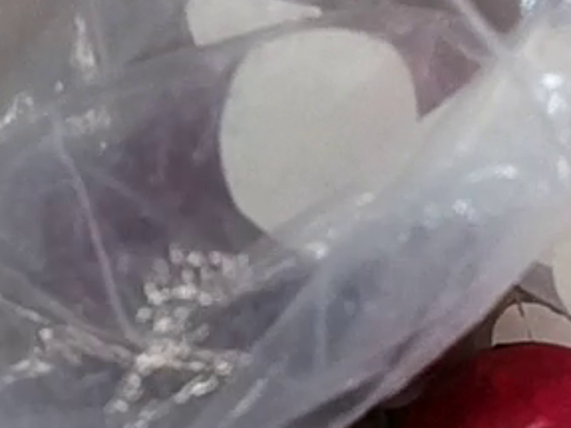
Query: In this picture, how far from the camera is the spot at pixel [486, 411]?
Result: Depth: 12.7cm.
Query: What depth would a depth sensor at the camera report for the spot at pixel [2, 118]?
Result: I'd estimate 14.7cm.
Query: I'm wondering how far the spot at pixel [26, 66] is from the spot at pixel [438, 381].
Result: approx 11.8cm
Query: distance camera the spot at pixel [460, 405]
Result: Roughly 13.1cm.
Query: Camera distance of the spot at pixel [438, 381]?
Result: About 13.9cm.
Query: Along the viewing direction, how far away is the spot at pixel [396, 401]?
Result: Estimated at 14.0cm.
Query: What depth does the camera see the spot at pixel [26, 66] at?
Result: It's 14.9cm away.
